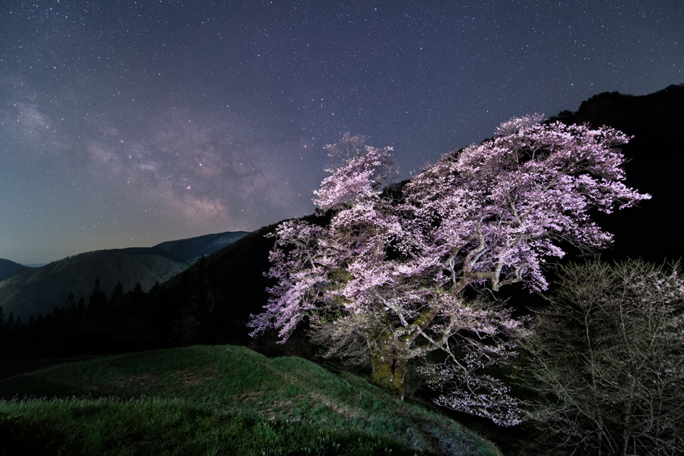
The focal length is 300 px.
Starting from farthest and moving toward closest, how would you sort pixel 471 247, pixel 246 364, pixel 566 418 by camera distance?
pixel 471 247, pixel 246 364, pixel 566 418

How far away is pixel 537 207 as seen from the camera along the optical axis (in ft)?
46.8

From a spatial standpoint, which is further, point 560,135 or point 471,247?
point 471,247

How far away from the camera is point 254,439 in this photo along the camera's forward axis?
5.19 meters

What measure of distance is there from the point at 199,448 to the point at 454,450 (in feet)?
27.9

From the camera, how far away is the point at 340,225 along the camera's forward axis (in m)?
16.0

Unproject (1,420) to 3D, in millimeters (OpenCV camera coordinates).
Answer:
(-4960, 2808, 4324)

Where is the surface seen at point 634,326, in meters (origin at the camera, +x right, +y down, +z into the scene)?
(11.04, 3.70, 11.20)

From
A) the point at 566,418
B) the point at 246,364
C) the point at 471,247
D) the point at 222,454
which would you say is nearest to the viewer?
the point at 222,454

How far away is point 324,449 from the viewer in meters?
5.07

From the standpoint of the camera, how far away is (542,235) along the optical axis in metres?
15.4

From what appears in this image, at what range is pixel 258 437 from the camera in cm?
528

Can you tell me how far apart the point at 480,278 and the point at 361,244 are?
619 cm

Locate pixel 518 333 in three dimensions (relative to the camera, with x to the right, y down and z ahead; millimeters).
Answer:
(8118, 4868, 13711)

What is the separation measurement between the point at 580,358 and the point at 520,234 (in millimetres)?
6707

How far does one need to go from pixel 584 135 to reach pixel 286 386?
16793 millimetres

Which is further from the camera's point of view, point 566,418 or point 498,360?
point 498,360

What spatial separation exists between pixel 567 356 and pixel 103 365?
2194cm

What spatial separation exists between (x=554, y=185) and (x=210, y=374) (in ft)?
61.0

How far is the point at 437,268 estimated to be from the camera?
629 inches

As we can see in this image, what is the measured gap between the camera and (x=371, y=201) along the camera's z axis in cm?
1580

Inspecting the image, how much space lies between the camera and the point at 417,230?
1592cm
